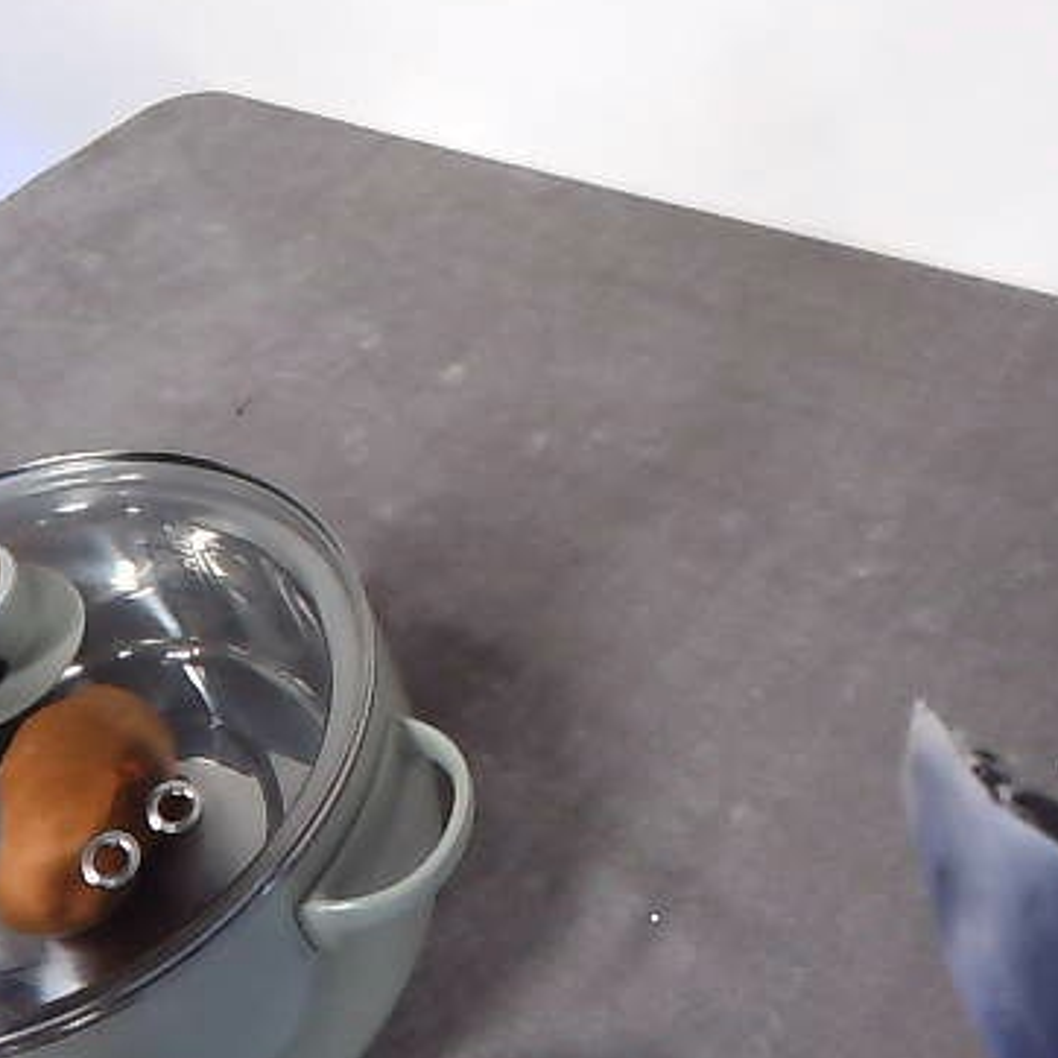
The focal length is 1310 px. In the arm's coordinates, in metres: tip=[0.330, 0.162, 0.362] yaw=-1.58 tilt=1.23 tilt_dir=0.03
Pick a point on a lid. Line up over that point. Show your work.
Lid: pixel (220, 594)
Where the gripper would land: below the picture
Offset right in the picture ≈ -0.115 m
Offset up in the picture ≈ 0.278 m
Picture right, in the arm's axes = (cos(yaw), sin(yaw)) = (cos(-1.58), sin(-1.58)) = (-0.009, -1.000)
Picture up, in the arm's axes = (-sin(yaw), cos(yaw)) = (1.000, -0.009)
Move = offset right × picture right + offset up × picture up = -0.115 × (-0.009, -1.000) + 0.278 × (1.000, -0.009) = (0.279, 0.112) m
New position = tip + move = (0.330, 0.162) + (0.279, 0.112) = (0.609, 0.274) m
Distance to move = √(0.279² + 0.112²) = 0.301 m
Lined up before the move (within 0.02 m)? 0.301 ≥ 0.02, so no
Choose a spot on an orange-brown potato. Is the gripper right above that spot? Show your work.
Orange-brown potato: pixel (83, 761)
Where the gripper would land: below the picture
Offset right in the picture ≈ -0.151 m
Offset up in the picture ≈ 0.203 m
Picture right, in the arm's axes = (cos(yaw), sin(yaw)) = (cos(-1.58), sin(-1.58)) = (-0.009, -1.000)
Picture up, in the arm's axes = (-sin(yaw), cos(yaw)) = (1.000, -0.009)
Move = offset right × picture right + offset up × picture up = -0.151 × (-0.009, -1.000) + 0.203 × (1.000, -0.009) = (0.204, 0.149) m
New position = tip + move = (0.330, 0.162) + (0.204, 0.149) = (0.534, 0.311) m
Distance to move = √(0.204² + 0.149²) = 0.253 m
Lined up (within 0.02 m)? 0.253 ≥ 0.02, so no
